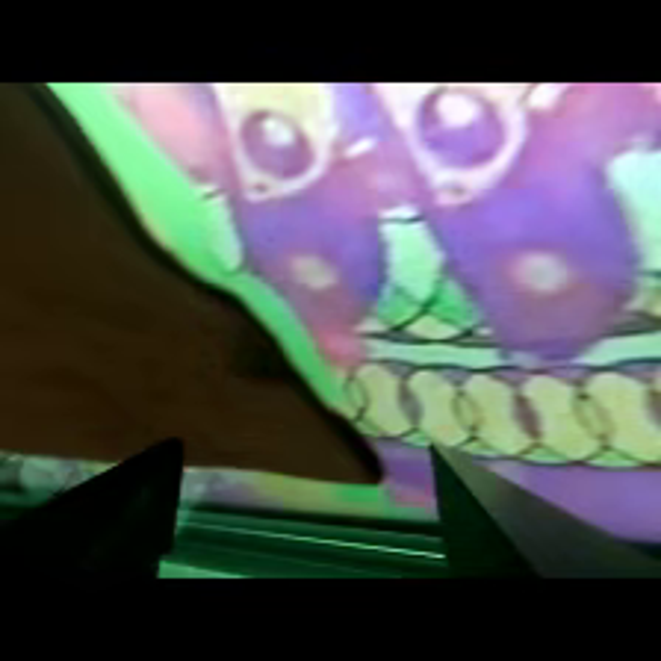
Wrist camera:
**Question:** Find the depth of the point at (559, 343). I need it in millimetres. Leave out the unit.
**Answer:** 148

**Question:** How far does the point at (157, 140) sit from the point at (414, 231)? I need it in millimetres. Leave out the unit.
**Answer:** 60

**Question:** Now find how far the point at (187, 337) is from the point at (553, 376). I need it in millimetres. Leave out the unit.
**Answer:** 101

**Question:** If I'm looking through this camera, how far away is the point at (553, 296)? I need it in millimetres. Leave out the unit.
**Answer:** 139

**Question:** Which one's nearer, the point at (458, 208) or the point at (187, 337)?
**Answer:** point at (458, 208)

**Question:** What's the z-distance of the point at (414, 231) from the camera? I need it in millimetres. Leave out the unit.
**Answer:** 140

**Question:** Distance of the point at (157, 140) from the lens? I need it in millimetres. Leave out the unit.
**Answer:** 149

